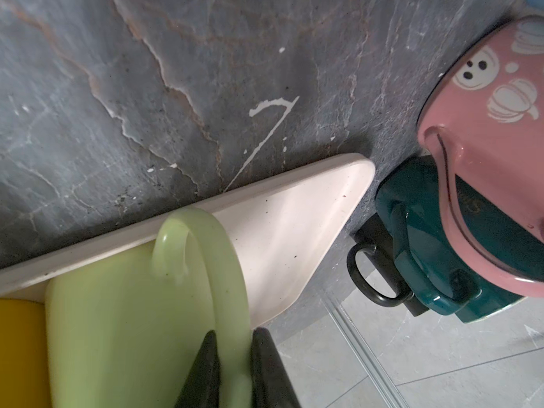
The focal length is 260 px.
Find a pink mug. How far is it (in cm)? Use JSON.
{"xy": [516, 116], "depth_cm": 13.3}
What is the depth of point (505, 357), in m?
0.45
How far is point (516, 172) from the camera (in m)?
0.14
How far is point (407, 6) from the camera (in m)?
0.11
